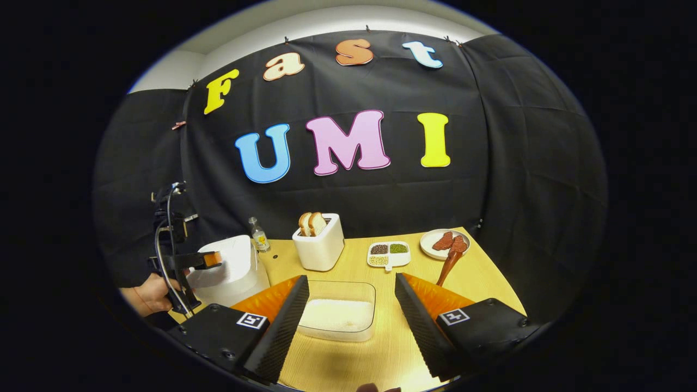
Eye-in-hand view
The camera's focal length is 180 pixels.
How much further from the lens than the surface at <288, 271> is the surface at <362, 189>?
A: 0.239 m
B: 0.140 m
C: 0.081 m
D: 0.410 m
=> A: 0.239 m
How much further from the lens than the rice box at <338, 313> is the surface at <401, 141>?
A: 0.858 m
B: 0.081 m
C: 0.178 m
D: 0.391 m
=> D: 0.391 m
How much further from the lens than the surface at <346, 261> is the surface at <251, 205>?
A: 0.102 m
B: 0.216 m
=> B: 0.216 m
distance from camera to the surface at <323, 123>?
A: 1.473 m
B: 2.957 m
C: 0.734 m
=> C: 0.734 m
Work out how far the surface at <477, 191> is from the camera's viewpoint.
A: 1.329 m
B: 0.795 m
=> B: 0.795 m
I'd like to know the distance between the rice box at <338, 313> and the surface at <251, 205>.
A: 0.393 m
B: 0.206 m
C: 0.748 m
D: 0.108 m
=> C: 0.748 m
